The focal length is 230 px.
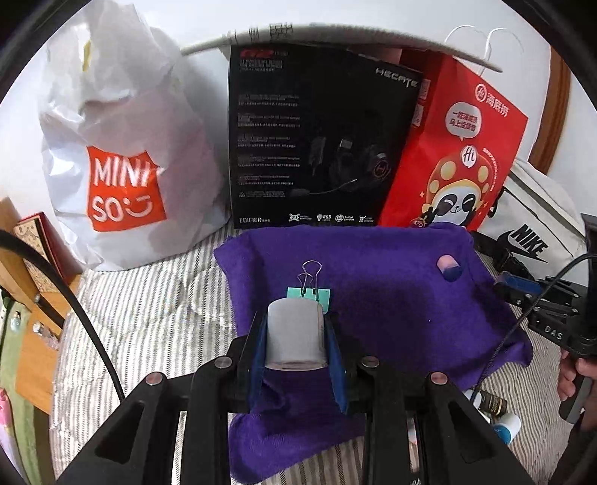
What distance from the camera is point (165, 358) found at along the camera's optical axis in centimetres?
16.9

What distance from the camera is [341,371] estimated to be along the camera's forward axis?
0.069 meters

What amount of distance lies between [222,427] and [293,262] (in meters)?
0.212

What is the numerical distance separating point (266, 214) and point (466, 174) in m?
0.293

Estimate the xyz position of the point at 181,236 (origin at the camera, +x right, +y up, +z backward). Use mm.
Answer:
(-132, 8, -236)

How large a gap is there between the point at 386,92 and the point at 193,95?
204 mm

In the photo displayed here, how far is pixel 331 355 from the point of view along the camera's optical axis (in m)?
0.085

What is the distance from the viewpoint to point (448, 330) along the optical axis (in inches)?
8.38

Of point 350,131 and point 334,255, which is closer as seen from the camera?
point 350,131

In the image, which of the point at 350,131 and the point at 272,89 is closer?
the point at 272,89

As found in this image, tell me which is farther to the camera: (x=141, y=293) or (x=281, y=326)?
(x=141, y=293)

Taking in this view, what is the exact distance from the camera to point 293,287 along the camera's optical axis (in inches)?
9.36

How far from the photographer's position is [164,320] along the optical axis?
0.197 metres

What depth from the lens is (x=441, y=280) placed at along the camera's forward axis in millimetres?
269

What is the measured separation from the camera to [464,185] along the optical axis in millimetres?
272

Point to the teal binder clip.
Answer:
(309, 294)

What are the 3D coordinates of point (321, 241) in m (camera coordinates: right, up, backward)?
(0.027, 0.001, -0.263)

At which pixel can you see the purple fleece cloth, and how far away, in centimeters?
(374,299), 23.8 centimeters

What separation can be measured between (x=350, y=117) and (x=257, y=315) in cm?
21.8
